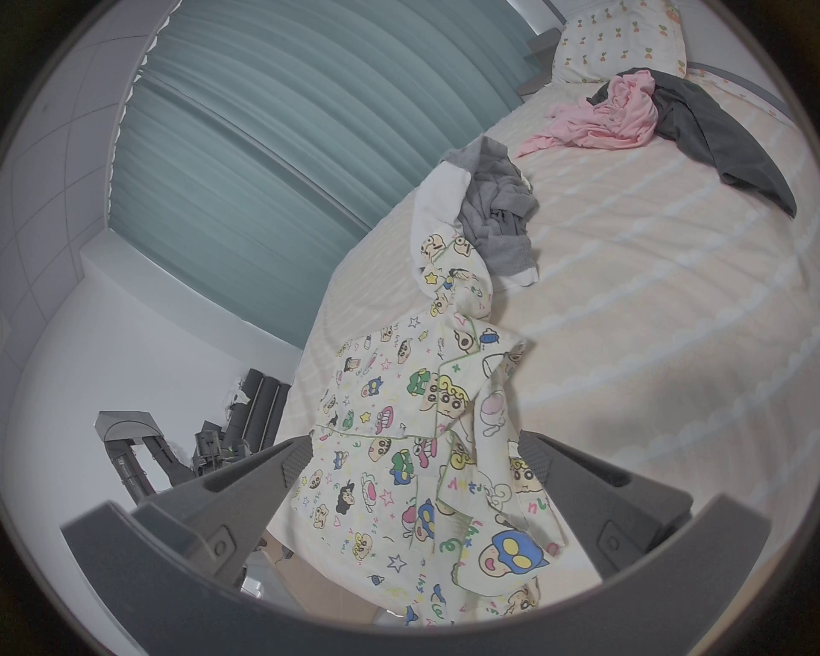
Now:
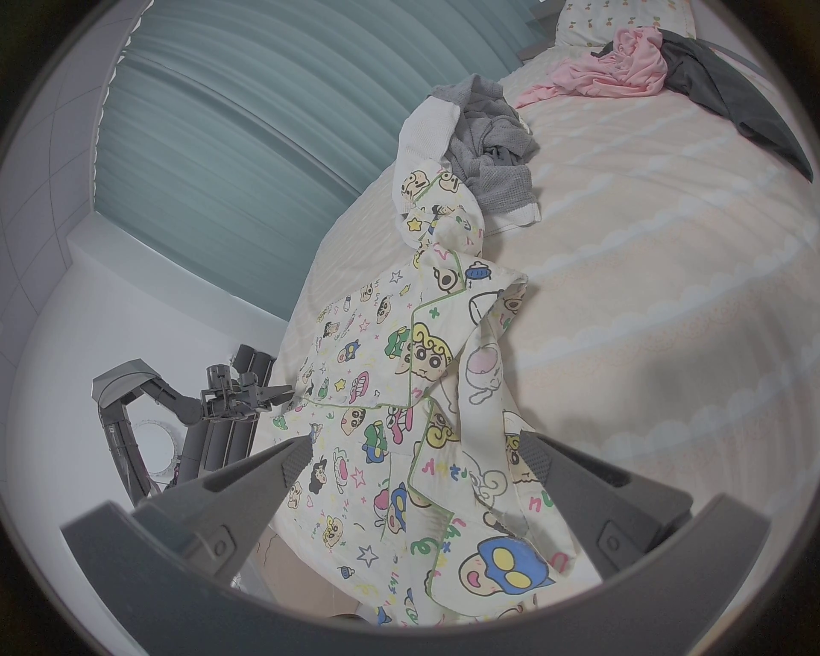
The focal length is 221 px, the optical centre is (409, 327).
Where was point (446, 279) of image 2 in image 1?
[464, 342]
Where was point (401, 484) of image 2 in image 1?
[427, 501]
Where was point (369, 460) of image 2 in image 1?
[397, 482]
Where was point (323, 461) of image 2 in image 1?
[350, 485]
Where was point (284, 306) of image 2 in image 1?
[297, 334]
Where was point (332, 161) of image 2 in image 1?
[344, 197]
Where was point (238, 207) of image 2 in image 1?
[253, 237]
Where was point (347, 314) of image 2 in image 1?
[367, 352]
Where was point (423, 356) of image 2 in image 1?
[447, 400]
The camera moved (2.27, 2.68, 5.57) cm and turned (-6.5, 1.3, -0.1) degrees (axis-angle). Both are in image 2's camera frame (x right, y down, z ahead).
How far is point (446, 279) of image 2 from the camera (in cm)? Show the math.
Same point in image 1: (464, 342)
Lens distortion: small
With the camera's turn undone = (464, 342) rotated by (6.5, -1.3, 0.1) degrees = (459, 317)
Shift in y = 317 - 279 = 38 px
Pixels from centre = 317 - 327 = -10 px
Depth = (focal length × move down - pixels from centre × move ahead) / shift = (221 × 2.68 - (-10) × 5.57) / 38 = (592.28 - (-55.7)) / 38 = 647.98 / 38 = 17.1 cm
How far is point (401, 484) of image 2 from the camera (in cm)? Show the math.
Same point in image 1: (427, 501)
Lens distortion: too large to triangulate
Depth by eye ≈ 17.9 cm
